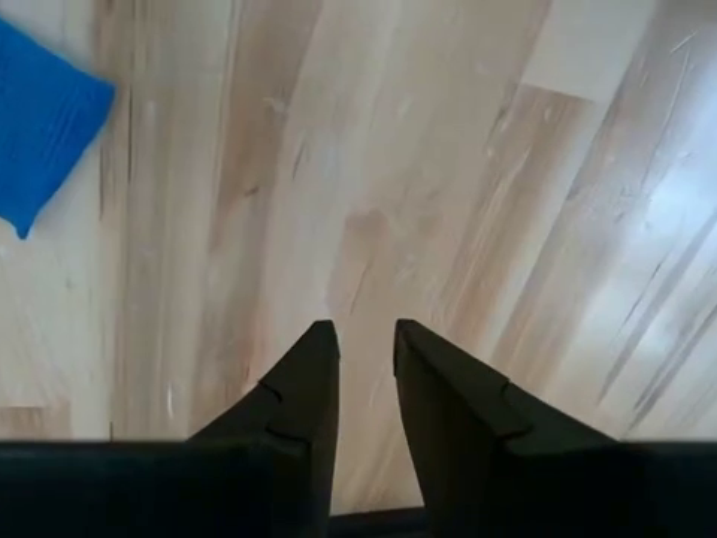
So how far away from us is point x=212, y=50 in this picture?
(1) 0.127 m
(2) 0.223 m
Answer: 1
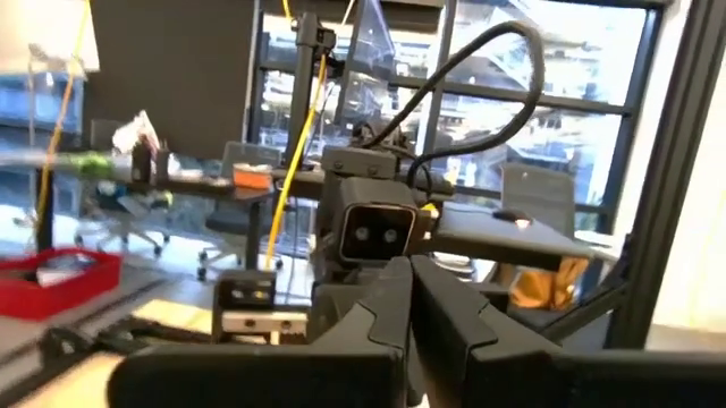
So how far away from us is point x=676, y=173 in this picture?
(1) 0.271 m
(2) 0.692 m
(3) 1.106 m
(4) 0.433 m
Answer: 4
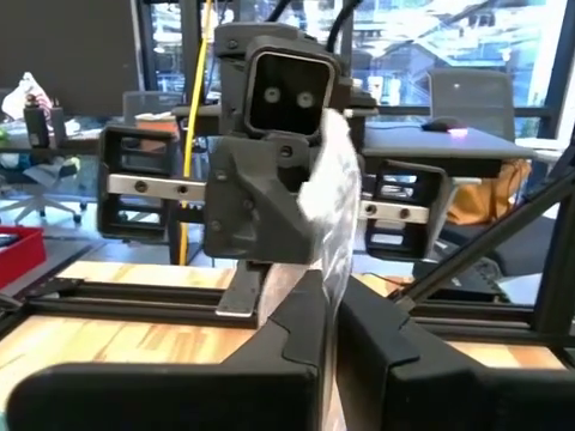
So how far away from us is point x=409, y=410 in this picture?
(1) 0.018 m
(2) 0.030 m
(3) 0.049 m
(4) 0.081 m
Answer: 3
